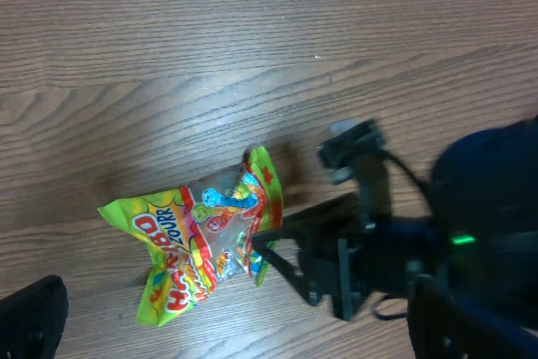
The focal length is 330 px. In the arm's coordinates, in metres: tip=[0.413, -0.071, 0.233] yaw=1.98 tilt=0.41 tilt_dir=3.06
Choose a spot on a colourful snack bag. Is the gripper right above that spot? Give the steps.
Colourful snack bag: at (195, 222)
Spot straight below the gripper: (186, 194)
Error right in the picture ≈ 0.007 m
Error up in the picture ≈ -0.022 m
Picture right, in the arm's axes = (cos(yaw), sin(yaw)) = (cos(1.98), sin(1.98)) = (-0.398, 0.917)
Picture up, in the arm's axes = (-sin(yaw), cos(yaw)) = (-0.917, -0.398)
Move = error right × picture right + error up × picture up = 0.007 × (-0.398, 0.917) + (-0.022) × (-0.917, -0.398) = (0.017, 0.015) m
Goal = tip + move = (0.413, -0.071) + (0.017, 0.015) = (0.430, -0.056) m
Length of the move = √(0.017² + 0.015²) = 0.023 m
Lined up (within 0.02 m)? 0.023 ≥ 0.02, so no
